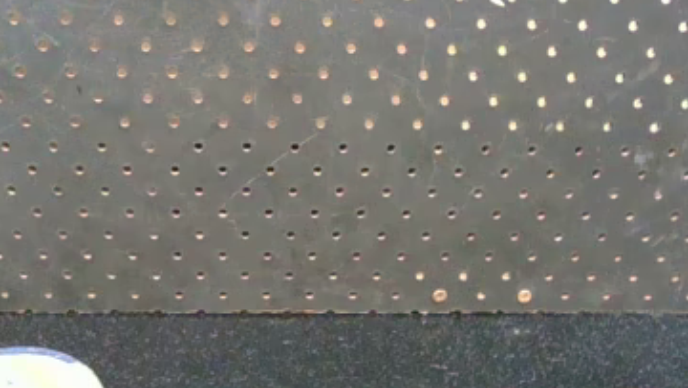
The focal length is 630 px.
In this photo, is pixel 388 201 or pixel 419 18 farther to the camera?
pixel 388 201

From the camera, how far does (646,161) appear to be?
1.246ft

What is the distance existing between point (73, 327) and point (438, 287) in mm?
218

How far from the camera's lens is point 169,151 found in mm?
330

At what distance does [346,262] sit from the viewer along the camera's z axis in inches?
14.60

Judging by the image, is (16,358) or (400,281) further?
(400,281)

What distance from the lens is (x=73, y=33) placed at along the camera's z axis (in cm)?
30.1

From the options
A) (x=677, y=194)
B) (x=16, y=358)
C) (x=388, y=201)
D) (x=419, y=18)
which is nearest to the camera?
(x=16, y=358)

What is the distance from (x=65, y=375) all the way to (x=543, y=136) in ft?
0.899

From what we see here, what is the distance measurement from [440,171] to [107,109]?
18.3 centimetres

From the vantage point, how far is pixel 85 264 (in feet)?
1.126

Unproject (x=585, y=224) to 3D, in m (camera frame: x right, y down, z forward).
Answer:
(0.136, 0.019, 0.387)

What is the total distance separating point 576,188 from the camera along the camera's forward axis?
37.9cm

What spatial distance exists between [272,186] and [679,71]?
220 millimetres

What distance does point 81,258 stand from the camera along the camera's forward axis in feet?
1.120

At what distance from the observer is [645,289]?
41.0 cm

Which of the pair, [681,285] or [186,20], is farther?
[681,285]

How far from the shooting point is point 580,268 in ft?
1.303

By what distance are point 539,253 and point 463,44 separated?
13.3 centimetres

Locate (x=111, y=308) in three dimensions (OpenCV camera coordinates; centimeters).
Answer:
(-13.9, 6.8, 35.5)

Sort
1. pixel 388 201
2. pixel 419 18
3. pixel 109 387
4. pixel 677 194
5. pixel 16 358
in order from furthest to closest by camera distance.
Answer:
pixel 677 194 > pixel 388 201 > pixel 419 18 > pixel 109 387 > pixel 16 358

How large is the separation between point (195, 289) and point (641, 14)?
275mm

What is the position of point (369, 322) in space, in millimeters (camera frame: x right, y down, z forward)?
(14, 77, 377)
